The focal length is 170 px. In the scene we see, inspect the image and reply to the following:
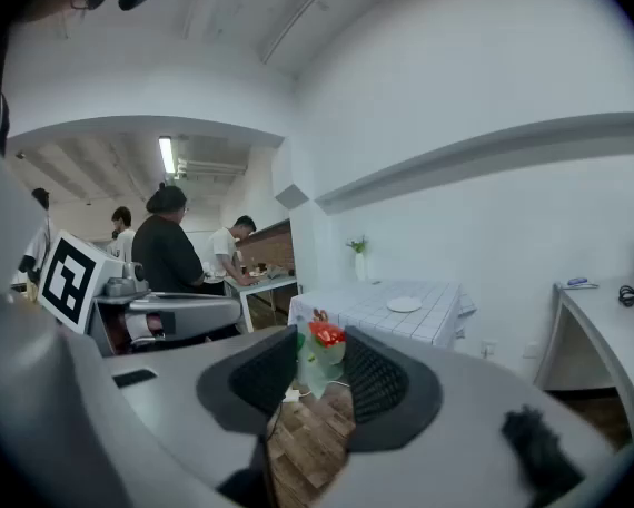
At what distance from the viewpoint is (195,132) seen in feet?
3.554

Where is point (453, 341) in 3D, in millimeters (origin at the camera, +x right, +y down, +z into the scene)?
(819, 545, 792)

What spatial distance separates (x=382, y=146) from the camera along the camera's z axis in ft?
2.805

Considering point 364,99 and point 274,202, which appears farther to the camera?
point 274,202

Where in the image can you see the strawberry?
(327, 335)

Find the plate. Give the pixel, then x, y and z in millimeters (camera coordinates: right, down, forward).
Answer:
(405, 305), at (381, 228, 666)

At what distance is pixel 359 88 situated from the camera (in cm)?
85.9

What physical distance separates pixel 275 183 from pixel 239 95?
934 millimetres

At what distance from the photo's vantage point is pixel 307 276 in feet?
5.236

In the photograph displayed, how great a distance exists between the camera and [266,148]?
2.194 meters

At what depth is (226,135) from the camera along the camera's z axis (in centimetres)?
123.3

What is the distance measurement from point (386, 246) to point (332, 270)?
0.568 metres

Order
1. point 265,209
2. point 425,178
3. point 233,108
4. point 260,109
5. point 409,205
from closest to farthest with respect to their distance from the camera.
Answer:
point 425,178 < point 409,205 < point 233,108 < point 260,109 < point 265,209

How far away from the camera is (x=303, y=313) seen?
0.930m

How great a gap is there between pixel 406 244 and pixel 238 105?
71.23 inches

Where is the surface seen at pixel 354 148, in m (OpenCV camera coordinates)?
(0.253, -0.717, 1.009)

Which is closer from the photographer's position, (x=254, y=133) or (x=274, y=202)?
(x=254, y=133)

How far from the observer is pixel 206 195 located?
14.119 ft

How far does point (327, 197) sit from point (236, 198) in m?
3.011
